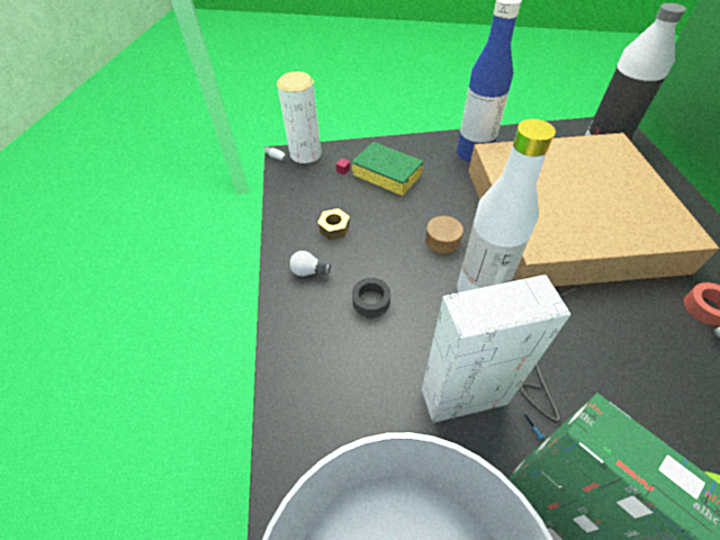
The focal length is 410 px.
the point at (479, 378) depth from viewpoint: 36 cm
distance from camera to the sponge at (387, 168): 64 cm
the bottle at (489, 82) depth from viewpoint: 58 cm
